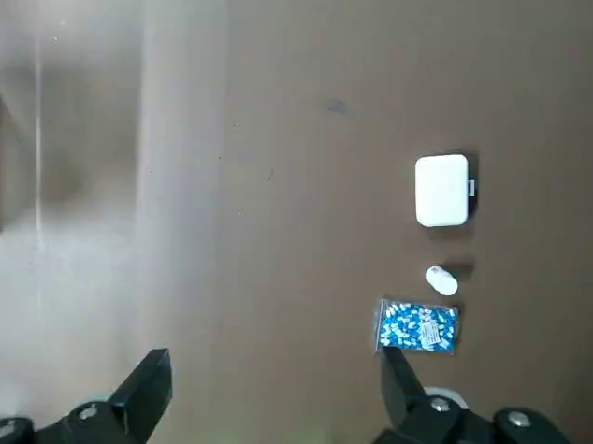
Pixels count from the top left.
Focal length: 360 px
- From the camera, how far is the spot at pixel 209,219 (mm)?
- 597 millimetres
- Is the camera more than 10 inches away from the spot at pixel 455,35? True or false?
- True
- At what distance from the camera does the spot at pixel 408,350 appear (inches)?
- 24.8 inches
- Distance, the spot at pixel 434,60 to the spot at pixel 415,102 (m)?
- 0.068 metres
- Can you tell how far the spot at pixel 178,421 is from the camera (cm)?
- 65.8 centimetres
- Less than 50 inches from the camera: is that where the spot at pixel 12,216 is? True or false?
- True
